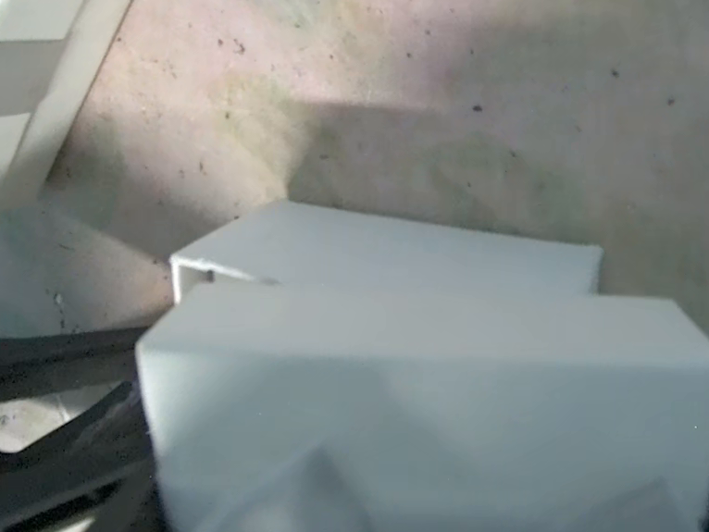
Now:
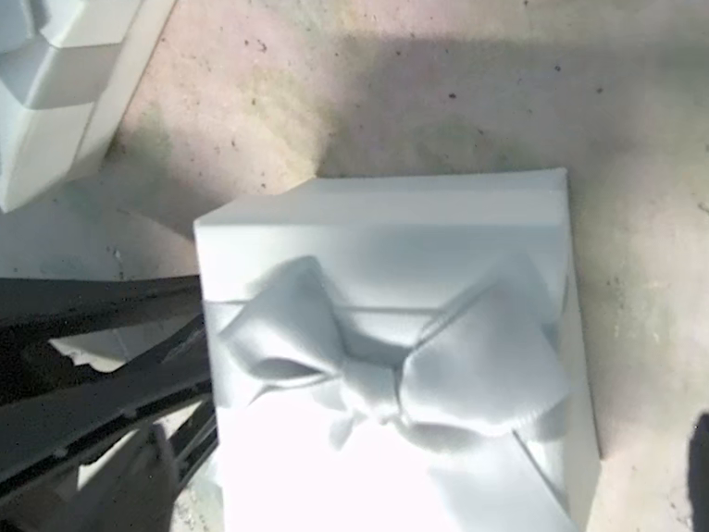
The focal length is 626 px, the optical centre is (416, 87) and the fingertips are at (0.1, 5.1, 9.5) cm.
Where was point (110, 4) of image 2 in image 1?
out of view
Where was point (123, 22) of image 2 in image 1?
[66, 13]
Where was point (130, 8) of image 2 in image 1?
out of view
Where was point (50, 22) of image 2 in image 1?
out of view
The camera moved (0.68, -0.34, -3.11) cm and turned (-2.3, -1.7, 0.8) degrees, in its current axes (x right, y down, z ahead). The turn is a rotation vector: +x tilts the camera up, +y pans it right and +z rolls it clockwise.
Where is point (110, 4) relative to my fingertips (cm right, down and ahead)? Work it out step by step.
Match in image 1: out of view, so can't triangulate
Depth ≈ 16.1 cm
Right of the camera = (x − centre x) × depth ÷ focal length = (110 − 416) × 16.1 ÷ 626 = -7.9 cm
Down from the camera = (y − centre y) × depth ÷ focal length = (4 − 87) × 16.1 ÷ 626 = -2.1 cm
Offset = (right, down, depth) − fingertips = (-7.9, -2.1, 16.1) − (0.1, 5.1, 9.5) = (-8.0, -7.2, 6.6) cm
Is that point where the fingertips would close? no
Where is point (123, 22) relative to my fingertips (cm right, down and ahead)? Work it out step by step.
Match in image 1: (66, 13)
Lens distortion: small
With the camera's turn undone = (66, 13) rotated by (2.3, 1.7, -0.8) degrees = (87, -6)
Disparity in x = 87 − 123 = -36 px
Pixels from centre = 87 − 416 = -329 px
Depth = (focal length × move right − pixels from centre × move ahead) ÷ disparity = (626 × 0.68 − (-329) × (-3.11)) ÷ (-36) = (425.68 − 1023.19) ÷ (-36) = -597.51 ÷ (-36) = 16.6 cm
Right of the camera = (x − centre x) × depth ÷ focal length = (123 − 416) × 16.6 ÷ 626 = -7.8 cm
Down from the camera = (y − centre y) × depth ÷ focal length = (22 − 87) × 16.6 ÷ 626 = -1.7 cm
Offset = (right, down, depth) − fingertips = (-7.8, -1.7, 16.6) − (0.1, 5.1, 9.5) = (-7.9, -6.8, 7.1) cm
Is that point where the fingertips would close? no
